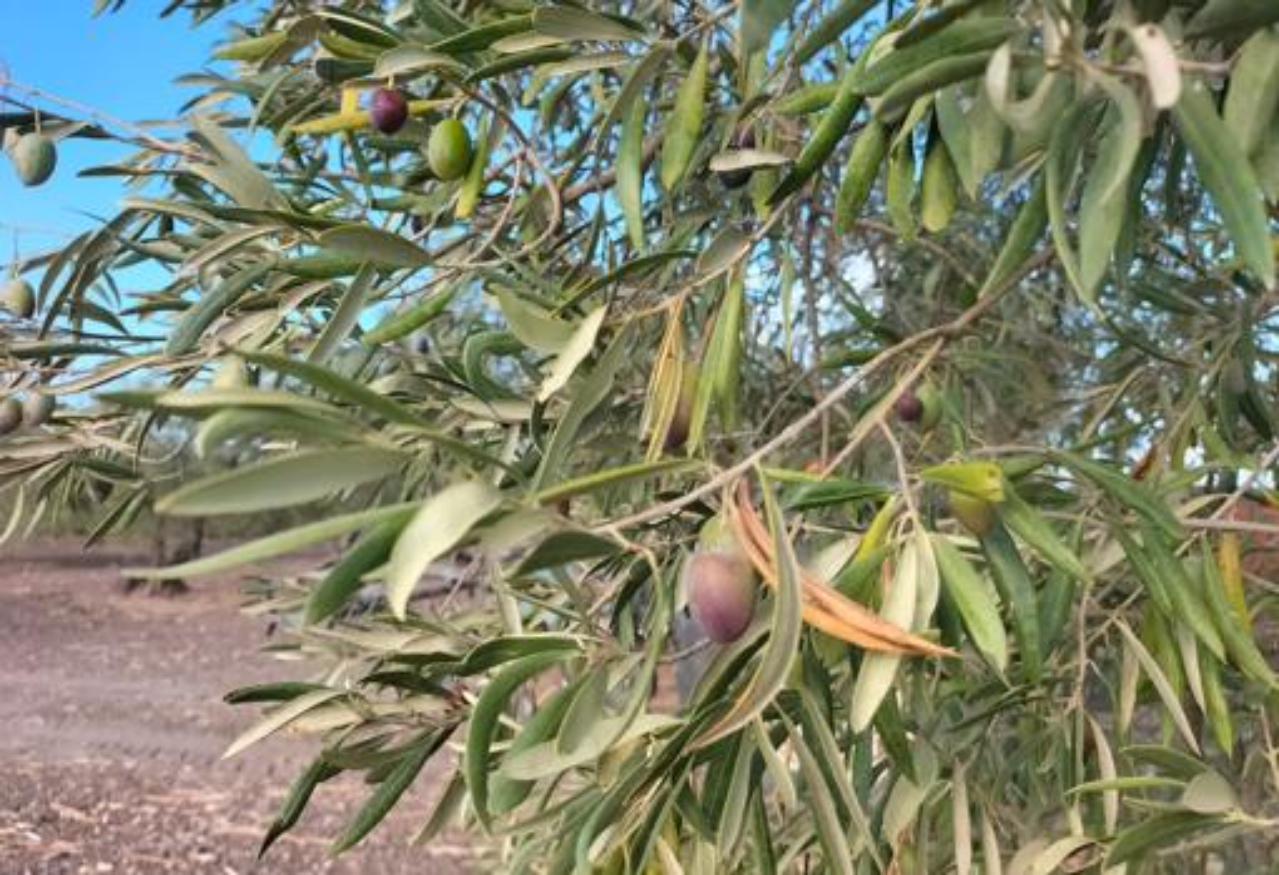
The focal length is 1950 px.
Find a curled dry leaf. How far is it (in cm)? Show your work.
Location: (823, 595)
Endpoints: (726, 507), (951, 655)
Apparent size = √((951 − 726)² + (655 − 507)²) = 269 px
True size ≈ 5.7 cm
Depth = focal length × true size / apparent size = 1950 × 5.7 / 269 = 41.3 cm
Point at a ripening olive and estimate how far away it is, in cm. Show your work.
Location: (721, 592)
Endpoints: (710, 550), (731, 640)
Apparent size = √((731 − 710)² + (640 − 550)²) = 92 px
True size ≈ 1.9 cm
Depth = focal length × true size / apparent size = 1950 × 1.9 / 92 = 40.3 cm
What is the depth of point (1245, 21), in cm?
38.8
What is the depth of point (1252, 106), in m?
0.393
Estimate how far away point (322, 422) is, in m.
0.348
